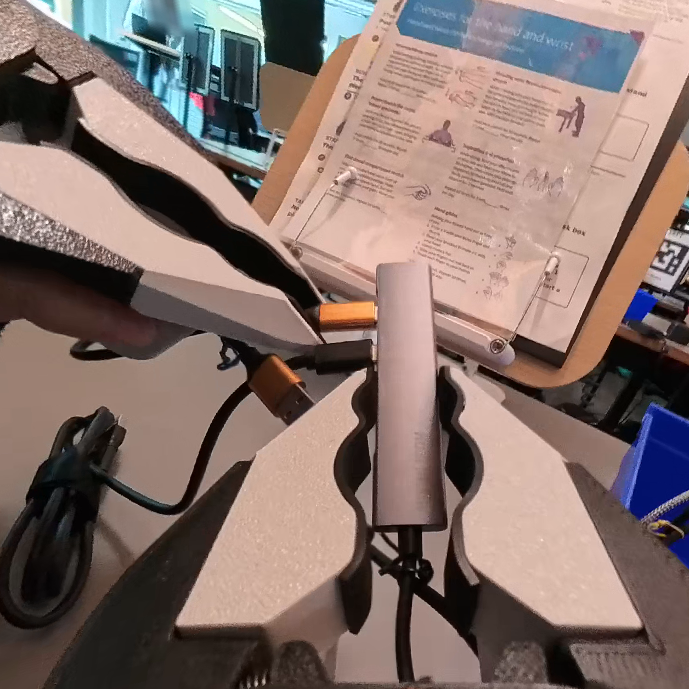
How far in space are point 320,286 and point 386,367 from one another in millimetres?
272

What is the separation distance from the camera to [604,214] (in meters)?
0.351

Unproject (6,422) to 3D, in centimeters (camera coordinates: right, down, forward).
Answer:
(-19.1, 4.9, 28.4)

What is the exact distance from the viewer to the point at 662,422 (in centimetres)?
30.9

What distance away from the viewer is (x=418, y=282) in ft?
0.558

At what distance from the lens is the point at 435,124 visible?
41.4 centimetres

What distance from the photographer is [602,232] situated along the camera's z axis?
34.9cm

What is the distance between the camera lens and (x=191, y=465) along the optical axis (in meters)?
0.284

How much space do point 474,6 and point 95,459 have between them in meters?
0.471

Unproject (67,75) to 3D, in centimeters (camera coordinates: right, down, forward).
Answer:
(-7.8, -7.6, 15.7)

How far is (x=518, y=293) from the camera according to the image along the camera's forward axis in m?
0.352

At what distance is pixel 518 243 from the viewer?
0.366 meters

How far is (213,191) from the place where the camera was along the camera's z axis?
16.7 cm

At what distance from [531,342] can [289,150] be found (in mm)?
285

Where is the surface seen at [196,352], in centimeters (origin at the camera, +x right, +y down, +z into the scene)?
(-12.7, 1.1, 42.2)
